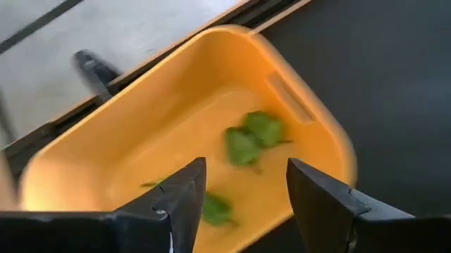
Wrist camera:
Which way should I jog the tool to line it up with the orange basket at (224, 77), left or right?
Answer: left
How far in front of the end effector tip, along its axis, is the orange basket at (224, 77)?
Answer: 5.0 inches ahead.
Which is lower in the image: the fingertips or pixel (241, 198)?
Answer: Pixel (241, 198) is lower in the image.
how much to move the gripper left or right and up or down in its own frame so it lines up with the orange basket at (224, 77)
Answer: The gripper should go 0.5 inches left and 1.0 inches up.
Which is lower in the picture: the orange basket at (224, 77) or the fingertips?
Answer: In the picture, the fingertips appear lower than the orange basket at (224, 77).
